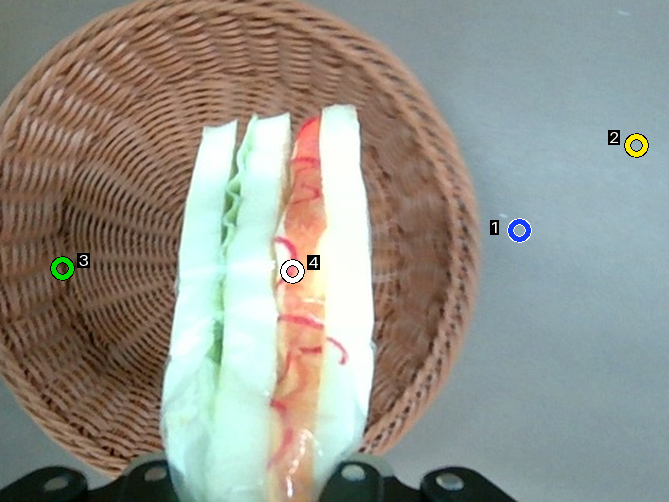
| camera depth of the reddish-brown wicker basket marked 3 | 0.357 m |
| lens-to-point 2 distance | 0.354 m |
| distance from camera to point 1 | 0.361 m |
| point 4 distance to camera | 0.140 m |
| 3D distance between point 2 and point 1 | 0.088 m |
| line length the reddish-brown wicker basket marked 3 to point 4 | 0.274 m |
